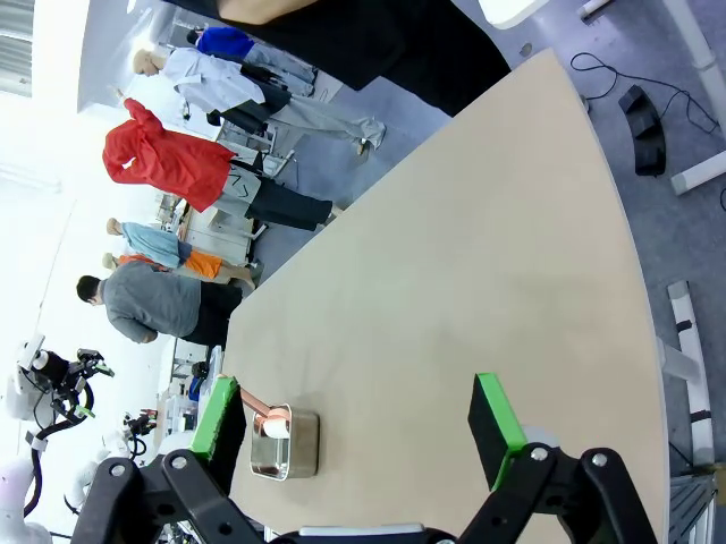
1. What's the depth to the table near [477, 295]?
0.429 m
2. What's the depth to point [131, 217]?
4.247 m
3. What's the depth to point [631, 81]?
1.106 m
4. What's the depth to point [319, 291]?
0.757 m
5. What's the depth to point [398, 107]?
2.520 m
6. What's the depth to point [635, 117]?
1.055 m
